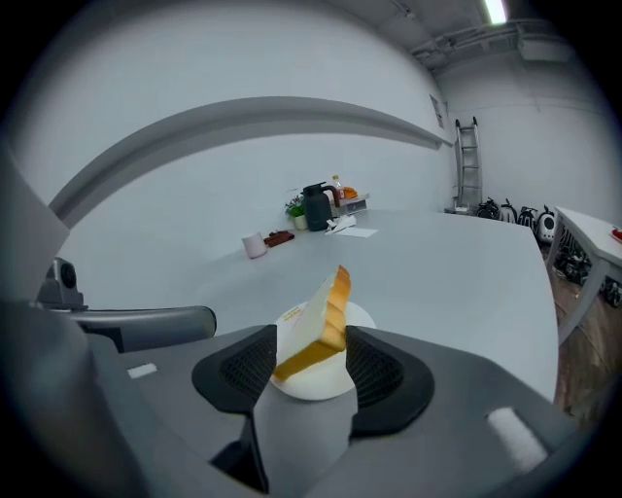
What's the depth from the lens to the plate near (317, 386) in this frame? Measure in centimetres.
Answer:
around 12.3 cm
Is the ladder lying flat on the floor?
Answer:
No, the ladder is standing upright against the wall.
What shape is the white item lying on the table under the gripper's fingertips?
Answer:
Round
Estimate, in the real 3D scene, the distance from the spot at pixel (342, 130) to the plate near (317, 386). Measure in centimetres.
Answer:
around 125.5 cm
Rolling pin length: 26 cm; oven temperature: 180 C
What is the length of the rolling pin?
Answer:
26 cm
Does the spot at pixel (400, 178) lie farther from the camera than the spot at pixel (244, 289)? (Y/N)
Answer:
Y
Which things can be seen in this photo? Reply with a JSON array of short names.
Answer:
["bread slice", "plate", "cup", "dark jug", "potted plant", "bottle", "tables", "ladder", "ceiling light", "robot gripper"]
